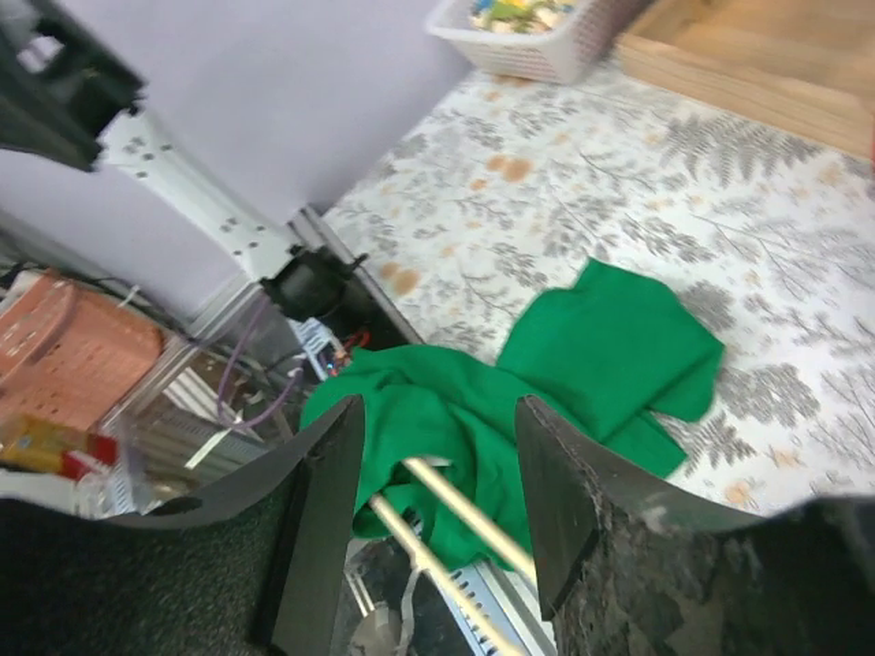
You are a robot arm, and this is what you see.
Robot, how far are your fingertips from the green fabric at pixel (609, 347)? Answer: That's about 13.8 inches.
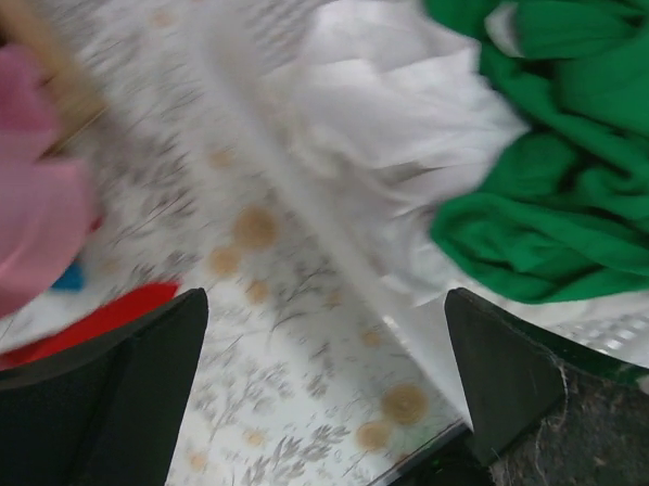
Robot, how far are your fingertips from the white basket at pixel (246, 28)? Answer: That's about 9.4 inches.
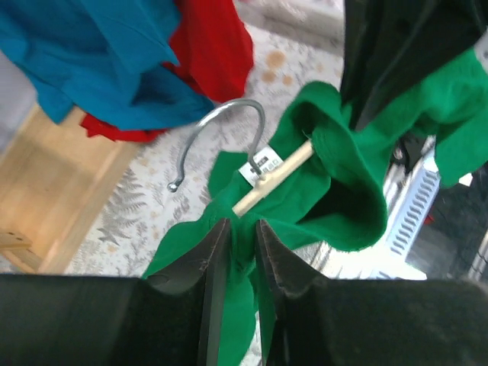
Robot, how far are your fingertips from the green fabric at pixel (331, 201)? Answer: That's about 4.8 inches.
